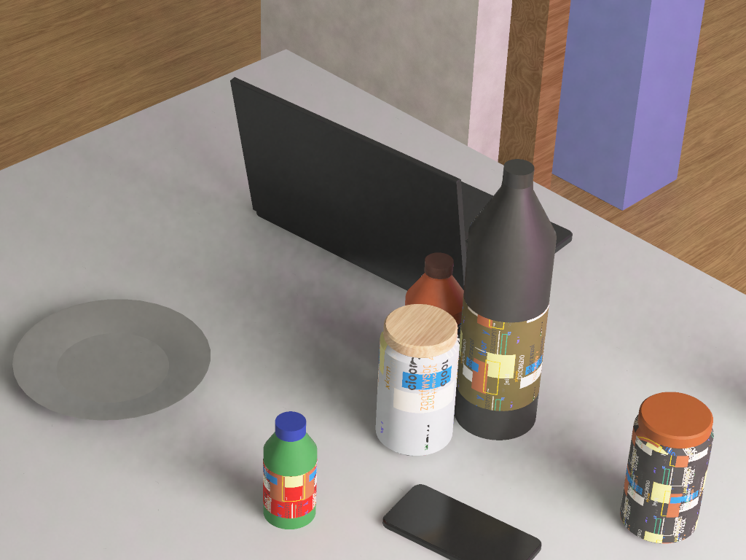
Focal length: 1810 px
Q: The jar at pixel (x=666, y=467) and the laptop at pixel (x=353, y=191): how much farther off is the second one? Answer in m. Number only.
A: 0.34
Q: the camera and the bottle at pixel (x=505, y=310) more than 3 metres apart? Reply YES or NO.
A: NO
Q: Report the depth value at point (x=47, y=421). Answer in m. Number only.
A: 1.90
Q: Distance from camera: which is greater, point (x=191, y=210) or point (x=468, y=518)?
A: point (x=191, y=210)
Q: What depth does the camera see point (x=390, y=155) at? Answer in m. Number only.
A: 1.97
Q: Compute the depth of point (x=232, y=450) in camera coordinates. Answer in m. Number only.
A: 1.87
